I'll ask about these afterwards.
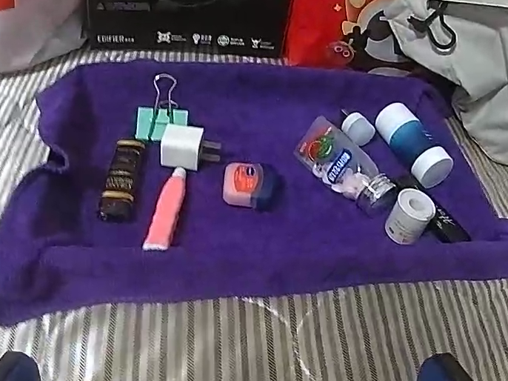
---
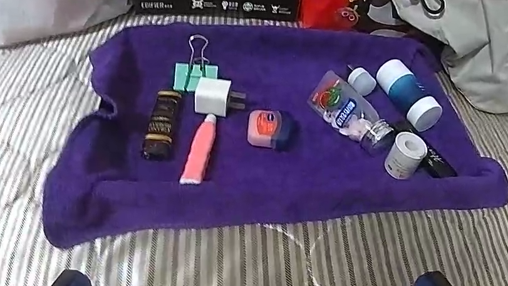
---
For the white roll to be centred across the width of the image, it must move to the left.
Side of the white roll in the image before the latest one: right.
